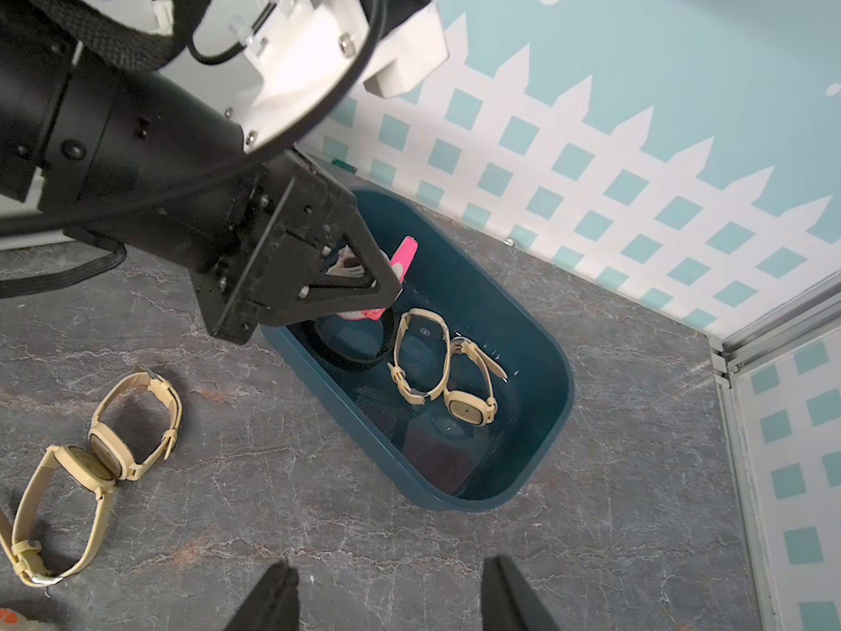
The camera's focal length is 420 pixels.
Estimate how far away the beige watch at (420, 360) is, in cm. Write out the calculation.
Real size ≈ 7.6 cm
Edge pixels: (411, 403), (432, 311)
Size in pixels = √((432 − 411)² + (403 − 311)²) = 94 px
Depth = focal length × real size ÷ size in pixels = 420 × 7.6 ÷ 94 = 34.0 cm
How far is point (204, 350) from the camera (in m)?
0.320
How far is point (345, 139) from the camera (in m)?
0.475
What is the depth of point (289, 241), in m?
0.168
